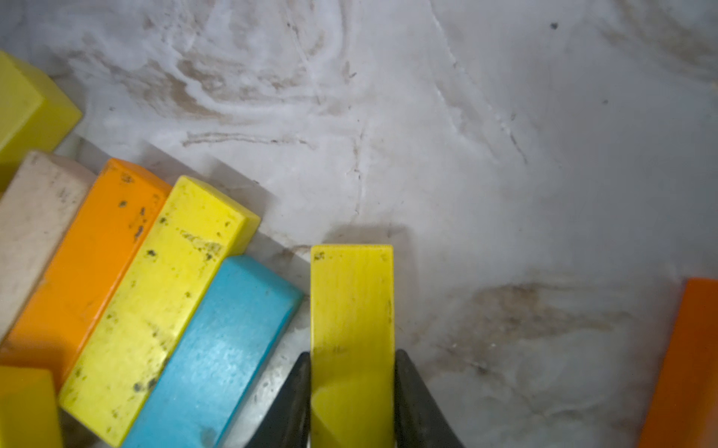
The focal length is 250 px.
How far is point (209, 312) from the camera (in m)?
0.088
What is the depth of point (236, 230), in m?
0.090
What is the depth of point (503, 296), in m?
0.096
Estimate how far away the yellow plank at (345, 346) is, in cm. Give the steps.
True span ≈ 2.7 cm
Endpoints: (311, 346), (394, 346)
Apparent span = 394 - 311 = 83 px
Depth = focal length × true span / apparent span = 250 × 2.7 / 83 = 8.1 cm
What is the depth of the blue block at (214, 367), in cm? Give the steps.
True span ≈ 2.9 cm
Endpoints: (177, 347), (249, 387)
Apparent span = √((249 - 177)² + (387 - 347)²) = 82 px
Depth = focal length × true span / apparent span = 250 × 2.9 / 82 = 8.8 cm
